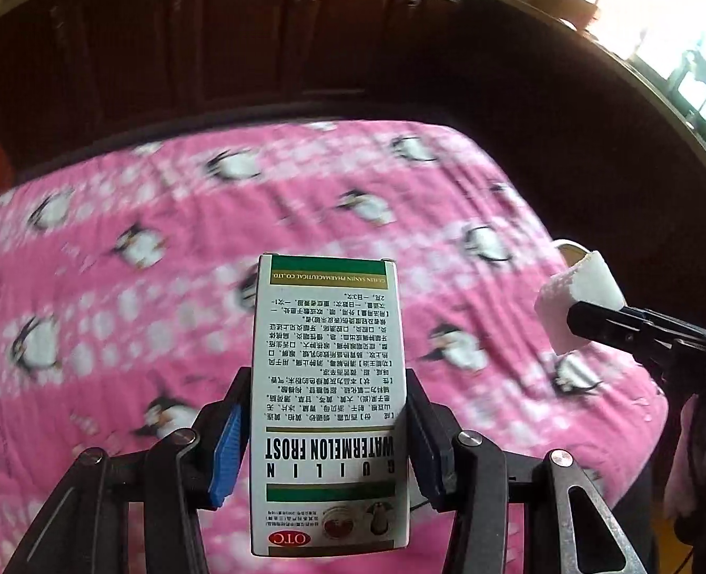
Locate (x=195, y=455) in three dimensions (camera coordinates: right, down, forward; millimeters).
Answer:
(-39, 43, 67)

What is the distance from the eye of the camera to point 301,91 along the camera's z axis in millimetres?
1135

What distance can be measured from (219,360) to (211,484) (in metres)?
0.13

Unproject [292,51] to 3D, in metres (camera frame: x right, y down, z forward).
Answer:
(-0.200, -0.874, 0.953)

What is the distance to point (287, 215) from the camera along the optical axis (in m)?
0.25

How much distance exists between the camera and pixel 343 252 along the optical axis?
246 millimetres

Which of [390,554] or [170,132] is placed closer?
[390,554]

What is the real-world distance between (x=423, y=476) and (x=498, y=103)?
5.020 feet

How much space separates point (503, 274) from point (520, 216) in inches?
3.86

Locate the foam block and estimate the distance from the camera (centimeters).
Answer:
(578,292), 15.4 centimeters

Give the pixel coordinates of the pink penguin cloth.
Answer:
(119, 270)

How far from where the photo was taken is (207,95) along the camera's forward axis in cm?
96.4

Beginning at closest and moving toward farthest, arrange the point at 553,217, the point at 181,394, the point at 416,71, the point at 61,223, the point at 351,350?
1. the point at 351,350
2. the point at 181,394
3. the point at 61,223
4. the point at 553,217
5. the point at 416,71

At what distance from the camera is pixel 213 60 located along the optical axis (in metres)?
0.85

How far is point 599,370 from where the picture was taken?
8.87 inches

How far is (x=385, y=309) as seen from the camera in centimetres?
11.1

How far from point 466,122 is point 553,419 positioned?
5.058ft

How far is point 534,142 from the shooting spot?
3.555 feet

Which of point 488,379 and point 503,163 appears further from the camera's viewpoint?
point 503,163
